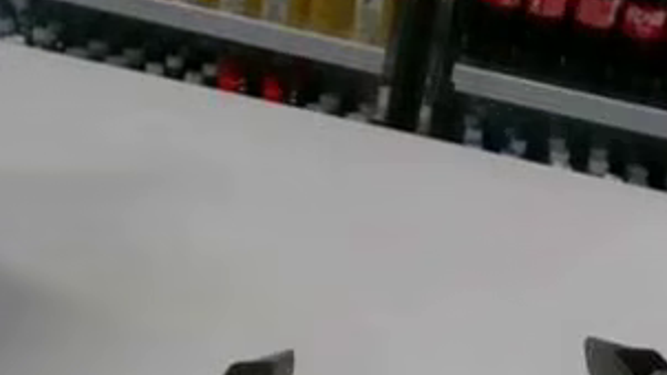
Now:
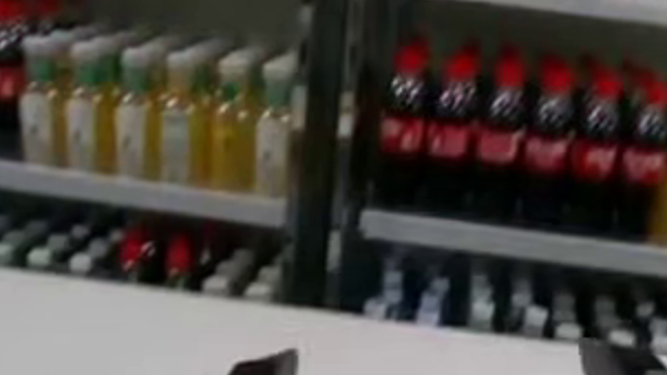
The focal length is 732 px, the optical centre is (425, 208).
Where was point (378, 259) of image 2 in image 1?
[461, 115]
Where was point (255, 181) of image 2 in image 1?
[352, 26]
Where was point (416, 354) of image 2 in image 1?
[533, 186]
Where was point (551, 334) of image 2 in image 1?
hidden
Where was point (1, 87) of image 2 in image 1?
out of view
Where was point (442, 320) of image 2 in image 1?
hidden
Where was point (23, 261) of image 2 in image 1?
hidden
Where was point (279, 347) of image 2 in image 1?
[409, 167]
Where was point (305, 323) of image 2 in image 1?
[430, 149]
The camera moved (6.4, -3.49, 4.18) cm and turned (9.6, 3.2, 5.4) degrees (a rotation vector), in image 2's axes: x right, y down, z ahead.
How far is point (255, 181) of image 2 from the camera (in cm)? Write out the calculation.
Same point in image 1: (352, 26)
Lens distortion: small
Corrected for the turn = (352, 26) rotated by (-9.6, -3.2, -5.4) degrees = (302, 160)
Parallax in x = 302 - 255 = 47 px
Pixels from centre = 302 - 425 = -123 px
Depth = (focal length * move right - pixels from centre * move ahead) / parallax = (732 * 6.4 - (-123) * 4.18) / 47 = (4684.8 - (-514.14)) / 47 = 5198.94 / 47 = 110.6 cm
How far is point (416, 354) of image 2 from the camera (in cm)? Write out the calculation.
Same point in image 1: (533, 186)
Lens distortion: small
Corrected for the turn = (533, 186) rotated by (-9.6, -3.2, -5.4) degrees = (495, 301)
Parallax in x = 495 - 416 = 79 px
Pixels from centre = 495 - 425 = 70 px
Depth = (focal length * move right - pixels from centre * move ahead) / parallax = (732 * 6.4 - 70 * 4.18) / 79 = (4684.8 - 292.6) / 79 = 4392.2 / 79 = 55.6 cm
